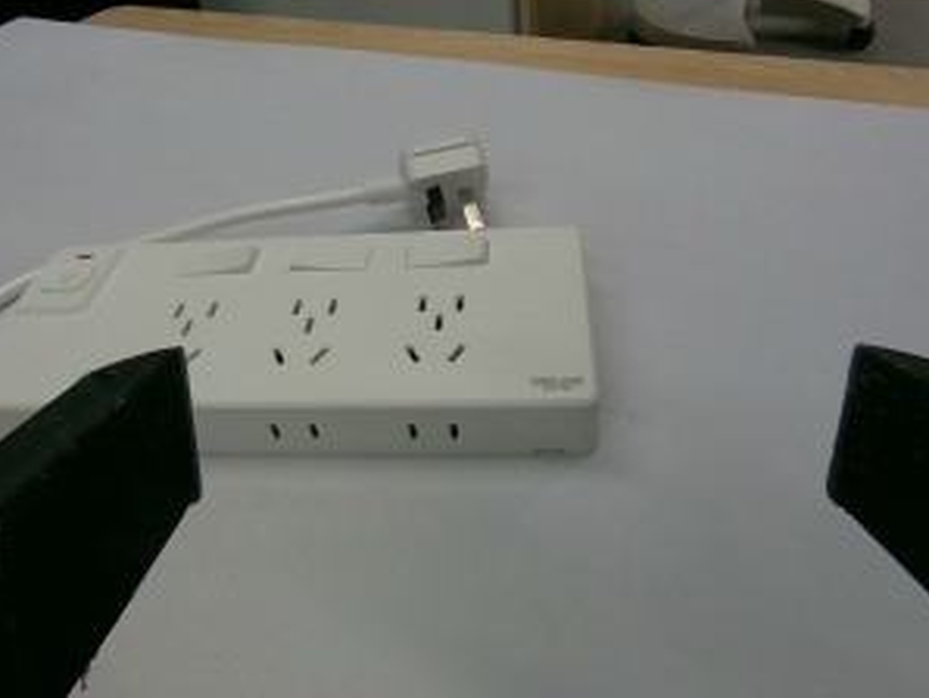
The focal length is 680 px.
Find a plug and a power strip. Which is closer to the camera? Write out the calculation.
Plug: pixel (444, 172), depth ≈ 27.9 cm
Power strip: pixel (394, 344), depth ≈ 21.7 cm
Depths: 21.7 < 27.9
Answer: power strip
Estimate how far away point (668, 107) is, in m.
0.360
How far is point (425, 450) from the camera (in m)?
0.212
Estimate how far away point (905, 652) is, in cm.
15.8
